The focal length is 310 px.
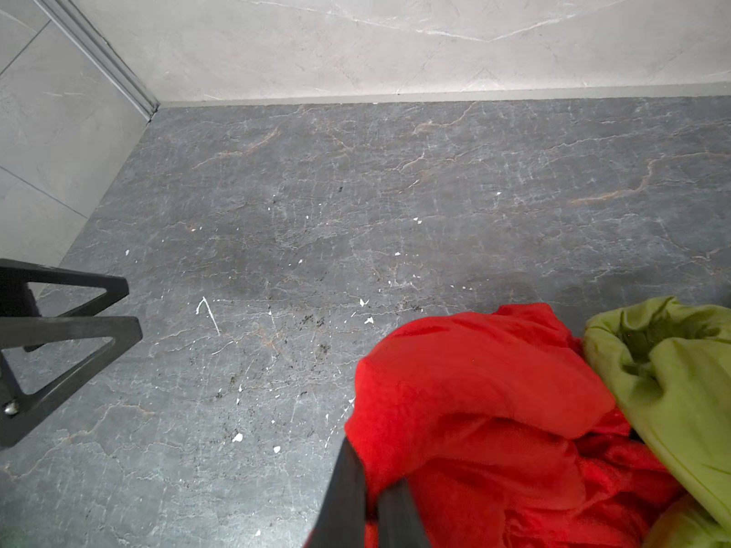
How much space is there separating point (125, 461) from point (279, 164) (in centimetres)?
44.4

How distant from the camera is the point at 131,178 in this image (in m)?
0.616

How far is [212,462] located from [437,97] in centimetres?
57.2

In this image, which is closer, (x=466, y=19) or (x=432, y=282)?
(x=432, y=282)

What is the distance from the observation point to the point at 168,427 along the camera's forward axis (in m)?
0.387

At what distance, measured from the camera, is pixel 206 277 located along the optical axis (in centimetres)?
46.7

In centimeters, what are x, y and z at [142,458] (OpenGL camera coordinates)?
(-27.4, -21.2, -37.9)

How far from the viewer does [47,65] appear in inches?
22.76

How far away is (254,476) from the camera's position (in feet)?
1.115

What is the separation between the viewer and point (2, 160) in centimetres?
54.1

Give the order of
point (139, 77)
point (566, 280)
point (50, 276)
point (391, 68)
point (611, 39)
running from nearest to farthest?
point (50, 276) → point (566, 280) → point (611, 39) → point (391, 68) → point (139, 77)

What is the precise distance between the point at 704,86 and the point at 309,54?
56.2 centimetres

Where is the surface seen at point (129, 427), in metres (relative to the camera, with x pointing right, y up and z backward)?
(-0.305, -0.186, -0.400)

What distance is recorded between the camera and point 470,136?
1.470ft

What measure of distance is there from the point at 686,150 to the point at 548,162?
0.482ft

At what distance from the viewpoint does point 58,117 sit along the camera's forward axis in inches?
23.70

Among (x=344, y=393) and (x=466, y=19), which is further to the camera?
(x=466, y=19)

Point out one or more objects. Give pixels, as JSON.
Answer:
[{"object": "red cloth", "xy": [470, 379]}]
